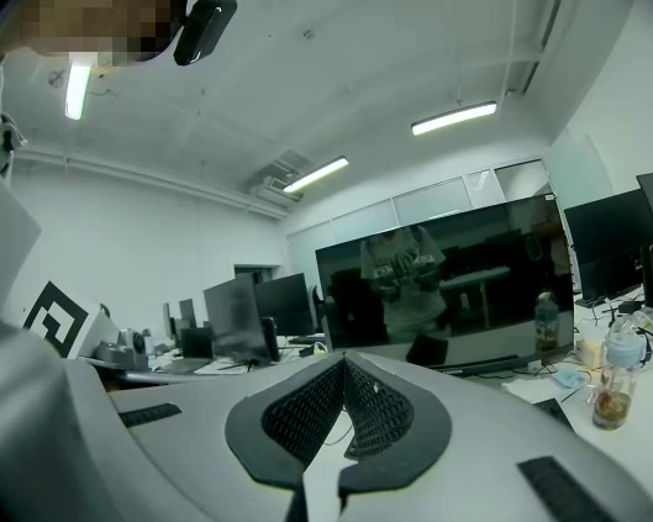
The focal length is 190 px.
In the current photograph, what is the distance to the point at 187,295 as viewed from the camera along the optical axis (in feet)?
7.824

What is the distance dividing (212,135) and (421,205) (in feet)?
10.931

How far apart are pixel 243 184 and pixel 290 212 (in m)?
1.145

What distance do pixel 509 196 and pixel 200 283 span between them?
190.68 inches

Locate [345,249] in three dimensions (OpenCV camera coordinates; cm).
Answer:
(4.7, -2.8, 46.7)

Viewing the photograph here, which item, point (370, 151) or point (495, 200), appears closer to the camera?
point (495, 200)

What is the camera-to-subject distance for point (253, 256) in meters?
3.511

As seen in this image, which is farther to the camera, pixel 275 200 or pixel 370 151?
pixel 275 200

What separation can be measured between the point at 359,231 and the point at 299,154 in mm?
1818

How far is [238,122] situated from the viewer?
2.202 m

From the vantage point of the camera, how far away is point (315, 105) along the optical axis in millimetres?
2208

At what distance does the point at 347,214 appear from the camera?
128.74 inches

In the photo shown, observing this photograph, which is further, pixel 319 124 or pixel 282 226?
pixel 282 226

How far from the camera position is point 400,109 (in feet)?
7.675

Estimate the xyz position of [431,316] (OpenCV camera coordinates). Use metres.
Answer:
(0.228, 0.122, 0.360)

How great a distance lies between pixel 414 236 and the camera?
0.383 meters

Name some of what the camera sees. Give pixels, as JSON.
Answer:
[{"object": "jar", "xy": [614, 396]}]

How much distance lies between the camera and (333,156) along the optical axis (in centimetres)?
336.6
